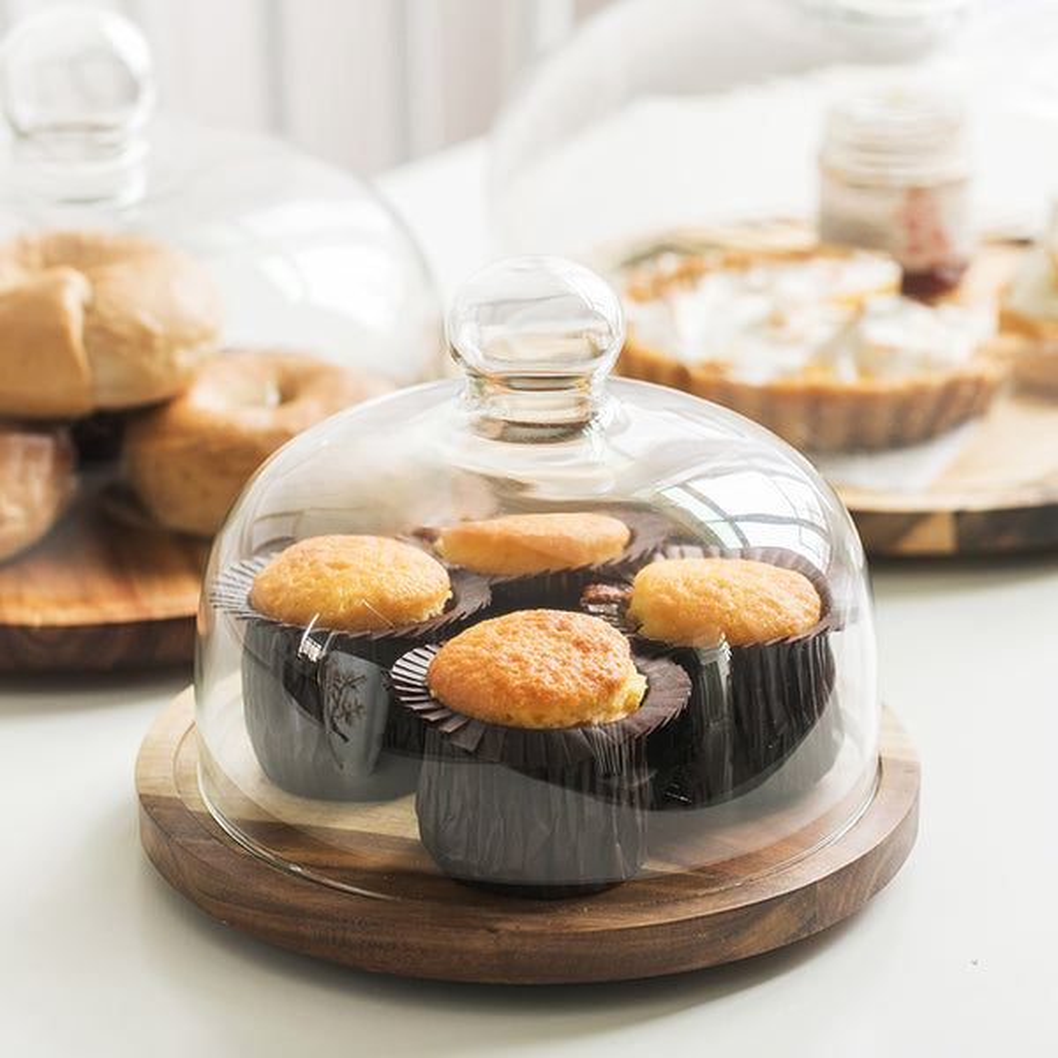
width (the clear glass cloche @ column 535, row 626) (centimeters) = 17.5
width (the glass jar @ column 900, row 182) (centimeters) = 6.4
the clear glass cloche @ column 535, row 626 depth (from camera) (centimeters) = 65.5
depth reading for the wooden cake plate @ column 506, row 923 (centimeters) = 64.4
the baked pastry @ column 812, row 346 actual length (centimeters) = 14.6
